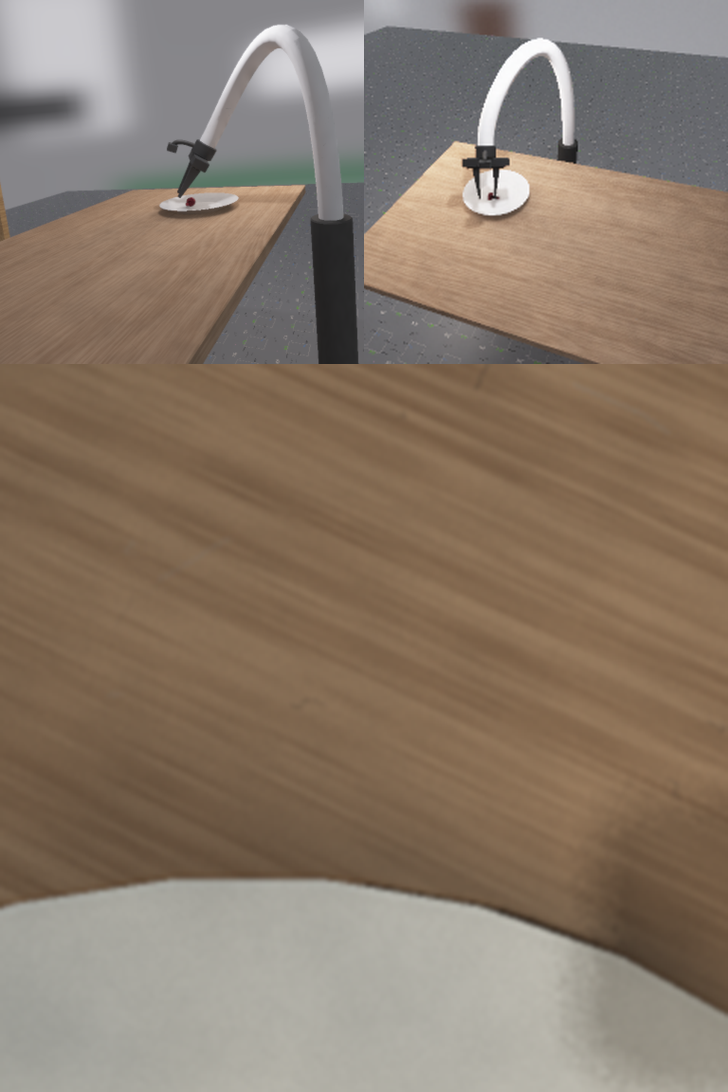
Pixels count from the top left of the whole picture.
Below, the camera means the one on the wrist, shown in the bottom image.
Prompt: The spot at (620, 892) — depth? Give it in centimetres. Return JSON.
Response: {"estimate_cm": 18.7}

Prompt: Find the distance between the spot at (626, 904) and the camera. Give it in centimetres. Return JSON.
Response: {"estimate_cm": 18.6}

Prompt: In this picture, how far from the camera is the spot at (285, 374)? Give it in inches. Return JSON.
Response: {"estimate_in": 9.2}

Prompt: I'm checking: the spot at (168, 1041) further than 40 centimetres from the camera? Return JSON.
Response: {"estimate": false}

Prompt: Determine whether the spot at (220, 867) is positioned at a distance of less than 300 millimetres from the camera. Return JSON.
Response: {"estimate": true}

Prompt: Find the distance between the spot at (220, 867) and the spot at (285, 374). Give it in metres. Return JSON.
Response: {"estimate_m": 0.101}

